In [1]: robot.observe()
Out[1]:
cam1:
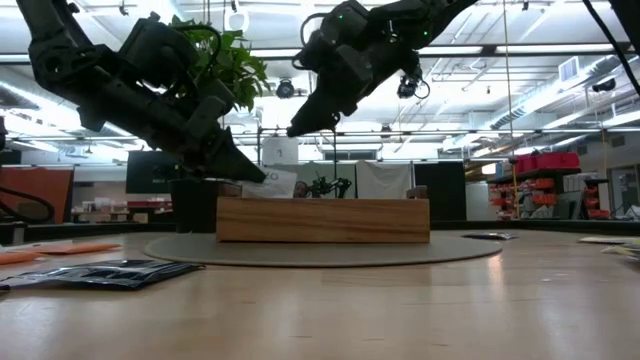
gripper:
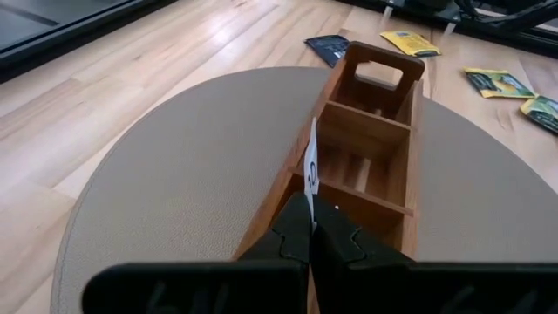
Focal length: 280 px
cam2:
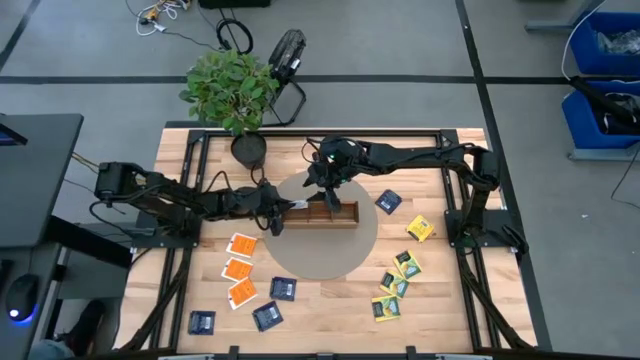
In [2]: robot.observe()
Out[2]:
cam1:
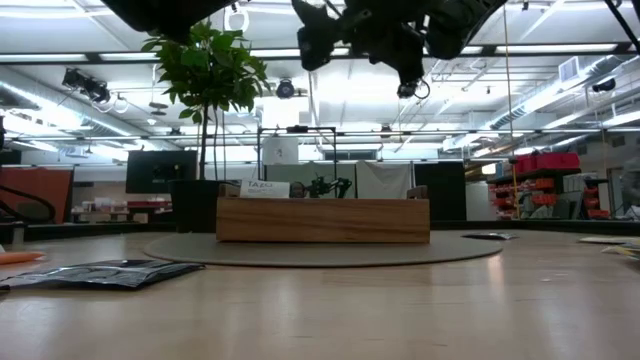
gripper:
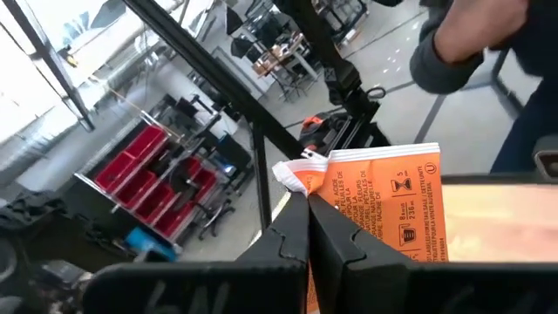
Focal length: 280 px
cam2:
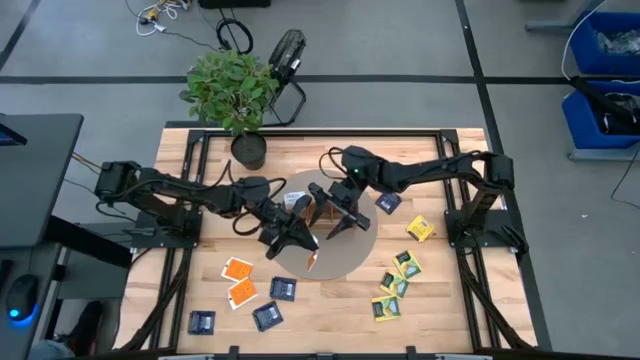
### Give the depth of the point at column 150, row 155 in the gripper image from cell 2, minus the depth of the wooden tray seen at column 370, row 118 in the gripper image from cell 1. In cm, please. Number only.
357.0

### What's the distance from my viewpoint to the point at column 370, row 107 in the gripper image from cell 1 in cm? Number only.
28.1

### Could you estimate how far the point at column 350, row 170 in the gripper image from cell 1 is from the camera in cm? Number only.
22.1

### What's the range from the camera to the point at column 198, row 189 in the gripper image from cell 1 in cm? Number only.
20.3

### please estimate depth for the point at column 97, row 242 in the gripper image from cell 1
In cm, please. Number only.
16.8

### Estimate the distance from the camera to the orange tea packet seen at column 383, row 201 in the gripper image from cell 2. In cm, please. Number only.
11.6

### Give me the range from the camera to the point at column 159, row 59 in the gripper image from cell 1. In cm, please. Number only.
31.7

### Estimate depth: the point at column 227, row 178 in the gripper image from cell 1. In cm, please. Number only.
21.3

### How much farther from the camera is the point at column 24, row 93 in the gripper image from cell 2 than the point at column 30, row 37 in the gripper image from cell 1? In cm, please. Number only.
302.1

